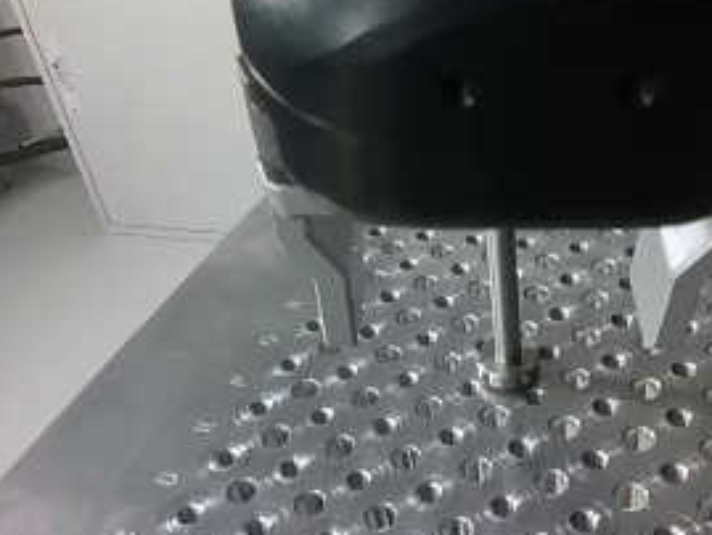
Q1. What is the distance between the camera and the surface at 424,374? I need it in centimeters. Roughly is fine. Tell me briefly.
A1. Roughly 25 cm from the viewpoint.

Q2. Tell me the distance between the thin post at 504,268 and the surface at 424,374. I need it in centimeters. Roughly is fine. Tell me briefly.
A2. approx 5 cm

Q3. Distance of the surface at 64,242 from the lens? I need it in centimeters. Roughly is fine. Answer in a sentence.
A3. The camera is 180 cm from the surface at 64,242.

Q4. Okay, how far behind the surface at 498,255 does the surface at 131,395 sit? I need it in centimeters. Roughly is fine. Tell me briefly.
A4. Roughly 5 cm farther from the camera.

